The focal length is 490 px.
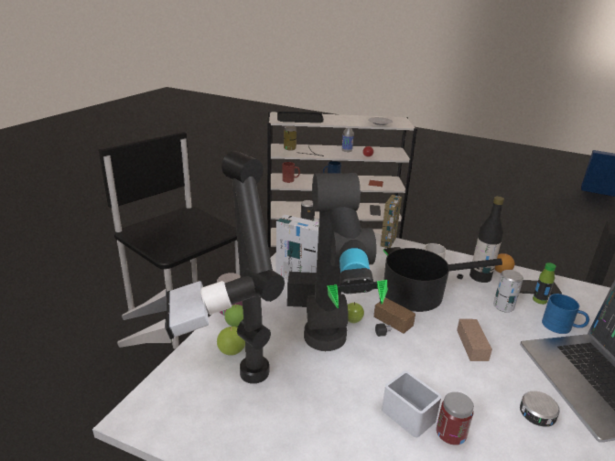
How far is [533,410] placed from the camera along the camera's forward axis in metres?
1.11

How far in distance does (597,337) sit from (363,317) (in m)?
0.67

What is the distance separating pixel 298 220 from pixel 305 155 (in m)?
1.41

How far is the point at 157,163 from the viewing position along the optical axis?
2.32 m

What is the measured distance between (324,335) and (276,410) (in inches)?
10.03

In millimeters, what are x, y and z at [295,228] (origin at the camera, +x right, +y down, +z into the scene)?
(-38, -7, 1525)

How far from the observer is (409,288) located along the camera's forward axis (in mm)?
1456

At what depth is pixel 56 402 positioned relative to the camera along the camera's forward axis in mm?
1986

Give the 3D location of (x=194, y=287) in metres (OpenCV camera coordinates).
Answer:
(-0.219, 0.111, 0.960)

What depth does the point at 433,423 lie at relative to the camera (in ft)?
3.65

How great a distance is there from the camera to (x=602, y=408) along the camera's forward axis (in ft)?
3.77

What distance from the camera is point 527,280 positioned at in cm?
165.3

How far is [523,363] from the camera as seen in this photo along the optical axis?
129.8cm

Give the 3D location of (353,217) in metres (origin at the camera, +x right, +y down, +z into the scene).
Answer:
(0.109, -0.031, 1.144)

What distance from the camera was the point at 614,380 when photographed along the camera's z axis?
1.23 meters

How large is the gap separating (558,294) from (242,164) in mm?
1076

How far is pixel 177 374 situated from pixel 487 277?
104.0 centimetres
